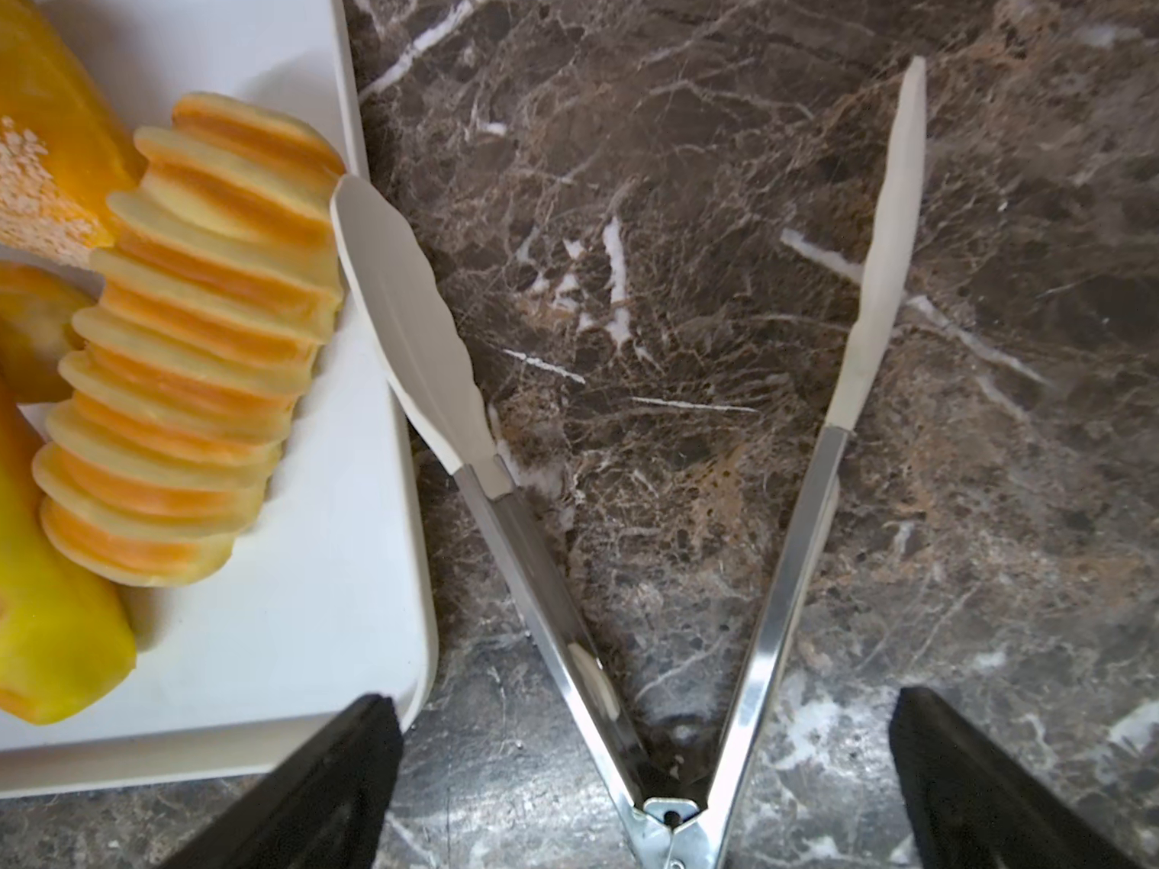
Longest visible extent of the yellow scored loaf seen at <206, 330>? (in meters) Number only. 0.143
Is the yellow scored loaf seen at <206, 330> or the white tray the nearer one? yellow scored loaf
